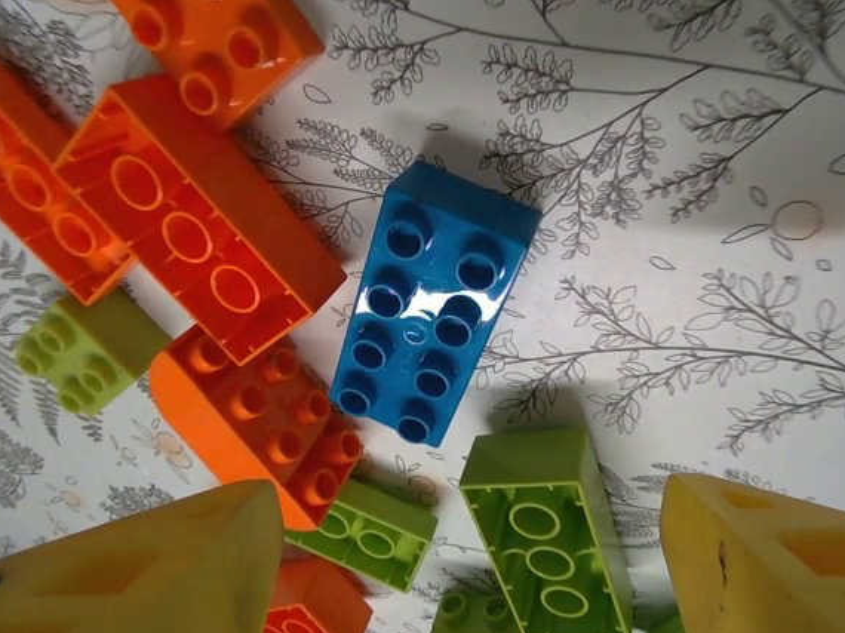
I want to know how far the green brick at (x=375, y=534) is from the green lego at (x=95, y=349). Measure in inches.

It's about 4.0in.

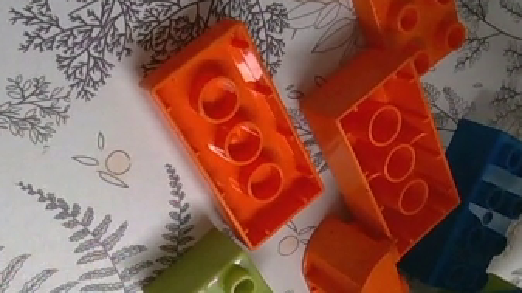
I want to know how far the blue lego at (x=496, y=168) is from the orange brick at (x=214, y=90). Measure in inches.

It's about 4.7in.

